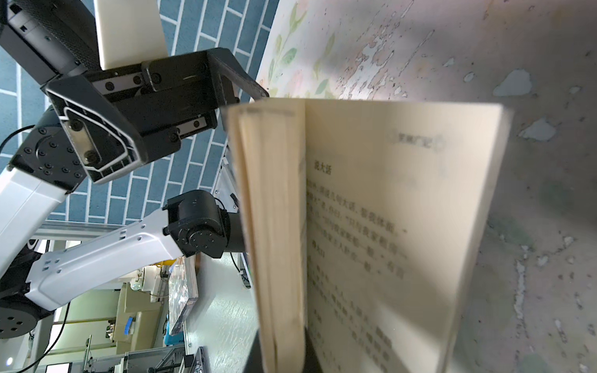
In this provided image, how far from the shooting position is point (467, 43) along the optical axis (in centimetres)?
22.4

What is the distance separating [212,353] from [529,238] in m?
0.614

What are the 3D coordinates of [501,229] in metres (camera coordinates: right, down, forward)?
(0.135, 0.027, 0.189)

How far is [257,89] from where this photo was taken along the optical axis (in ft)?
0.578

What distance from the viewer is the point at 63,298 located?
1.058 ft

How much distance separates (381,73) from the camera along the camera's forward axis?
0.962 feet

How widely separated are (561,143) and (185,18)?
1.977 ft

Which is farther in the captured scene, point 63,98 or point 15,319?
point 15,319

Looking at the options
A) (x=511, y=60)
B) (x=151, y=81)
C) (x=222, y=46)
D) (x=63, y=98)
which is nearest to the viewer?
(x=63, y=98)

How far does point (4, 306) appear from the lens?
28.9cm

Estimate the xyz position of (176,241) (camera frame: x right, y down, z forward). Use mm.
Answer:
(-167, 70, 349)

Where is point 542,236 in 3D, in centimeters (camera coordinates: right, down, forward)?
(14.6, 2.8, 17.2)

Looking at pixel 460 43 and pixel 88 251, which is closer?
pixel 460 43

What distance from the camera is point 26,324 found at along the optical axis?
1.003 feet

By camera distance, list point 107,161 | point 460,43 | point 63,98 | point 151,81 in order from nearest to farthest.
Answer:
1. point 63,98
2. point 107,161
3. point 151,81
4. point 460,43

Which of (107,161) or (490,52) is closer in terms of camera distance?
(107,161)

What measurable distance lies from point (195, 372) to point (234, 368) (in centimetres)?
24.0

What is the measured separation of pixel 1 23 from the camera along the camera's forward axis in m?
0.177

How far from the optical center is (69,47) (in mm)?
195

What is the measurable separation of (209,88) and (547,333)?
269mm

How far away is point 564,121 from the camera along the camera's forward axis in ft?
0.564

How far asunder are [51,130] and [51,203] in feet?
0.261

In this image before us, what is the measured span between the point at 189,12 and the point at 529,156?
1.945 ft
